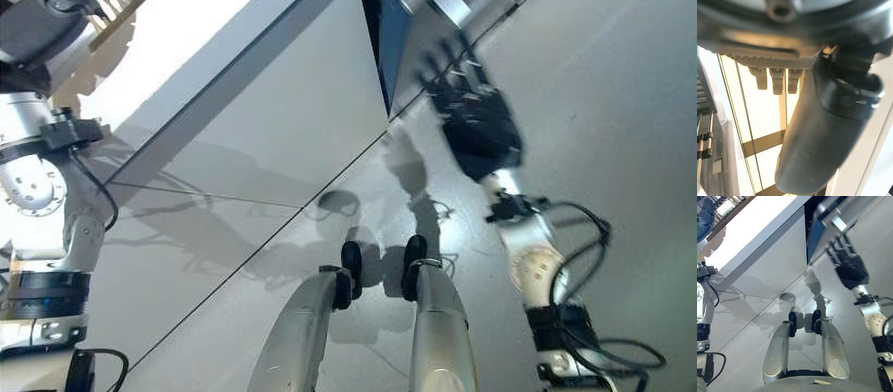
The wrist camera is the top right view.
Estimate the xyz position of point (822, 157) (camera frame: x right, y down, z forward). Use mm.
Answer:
(14, 31, 64)

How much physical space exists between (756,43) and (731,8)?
0.014 meters

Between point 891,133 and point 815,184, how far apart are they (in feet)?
3.025

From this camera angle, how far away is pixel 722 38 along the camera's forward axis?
0.050m

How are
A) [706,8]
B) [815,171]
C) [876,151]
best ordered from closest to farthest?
1. [706,8]
2. [815,171]
3. [876,151]

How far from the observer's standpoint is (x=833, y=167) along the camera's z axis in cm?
6.6

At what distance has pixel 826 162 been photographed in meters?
0.065

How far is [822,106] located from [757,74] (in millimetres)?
83

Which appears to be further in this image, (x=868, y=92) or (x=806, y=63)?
(x=806, y=63)

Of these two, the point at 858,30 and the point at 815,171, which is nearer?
the point at 858,30

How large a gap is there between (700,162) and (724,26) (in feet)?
0.953

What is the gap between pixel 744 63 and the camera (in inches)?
3.21

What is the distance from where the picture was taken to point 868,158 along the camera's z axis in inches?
34.32

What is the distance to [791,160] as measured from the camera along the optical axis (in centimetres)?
7.2

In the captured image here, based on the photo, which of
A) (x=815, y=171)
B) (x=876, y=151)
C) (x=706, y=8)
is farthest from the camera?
(x=876, y=151)

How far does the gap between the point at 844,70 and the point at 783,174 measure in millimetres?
76

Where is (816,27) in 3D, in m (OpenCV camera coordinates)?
(0.008, -0.026, 0.047)

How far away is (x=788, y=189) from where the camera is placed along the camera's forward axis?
0.088m

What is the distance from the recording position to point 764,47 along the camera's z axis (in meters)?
0.055

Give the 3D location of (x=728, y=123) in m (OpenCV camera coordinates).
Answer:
(-0.261, 0.100, 0.489)

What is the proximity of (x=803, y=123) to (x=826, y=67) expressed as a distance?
1.11 inches

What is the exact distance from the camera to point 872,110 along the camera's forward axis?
0.053 m

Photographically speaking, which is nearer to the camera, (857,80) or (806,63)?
(857,80)
